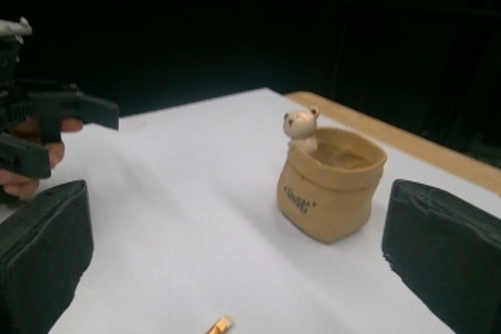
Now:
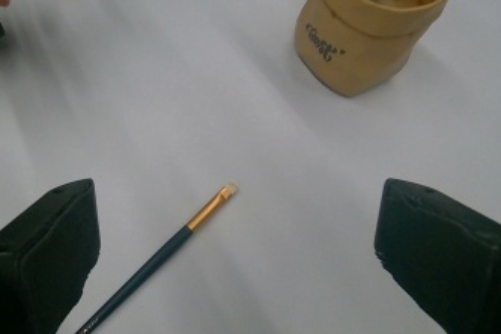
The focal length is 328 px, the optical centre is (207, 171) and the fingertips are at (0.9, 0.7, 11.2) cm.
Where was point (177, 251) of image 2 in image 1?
out of view
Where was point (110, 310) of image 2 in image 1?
out of view
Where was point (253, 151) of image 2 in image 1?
[247, 287]
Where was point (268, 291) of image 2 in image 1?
out of view
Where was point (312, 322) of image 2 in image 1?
out of view
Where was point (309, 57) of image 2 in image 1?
[290, 212]
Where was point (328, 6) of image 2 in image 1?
[297, 172]
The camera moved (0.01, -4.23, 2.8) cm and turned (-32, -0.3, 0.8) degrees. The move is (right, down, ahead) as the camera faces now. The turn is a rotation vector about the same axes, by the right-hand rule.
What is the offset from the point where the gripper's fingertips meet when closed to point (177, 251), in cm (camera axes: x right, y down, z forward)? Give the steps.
Same point in image 1: out of view, so can't triangulate
Estimated depth ≈ 20.0 cm
Right of the camera = (x - centre x) × depth / focal length = (177 - 207) × 20.0 / 328 = -1.8 cm
Down from the camera = (y - centre y) × depth / focal length = (251 - 171) × 20.0 / 328 = 4.9 cm
From the fingertips = (right, down, depth) - fingertips = (-1.8, 4.9, 20.0) - (0.9, 0.7, 11.2) = (-2.7, 4.2, 8.8) cm
Would closing now pinch that exact spot? no
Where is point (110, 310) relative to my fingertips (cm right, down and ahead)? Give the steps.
Same point in image 1: out of view, so can't triangulate
Estimated depth ≈ 18.4 cm
Right of the camera = (x - centre x) × depth / focal length = (110 - 207) × 18.4 / 328 = -5.4 cm
Down from the camera = (y - centre y) × depth / focal length = (310 - 171) × 18.4 / 328 = 7.8 cm
From the fingertips = (right, down, depth) - fingertips = (-5.4, 7.8, 18.4) - (0.9, 0.7, 11.2) = (-6.3, 7.1, 7.2) cm
Would closing now pinch that exact spot? no
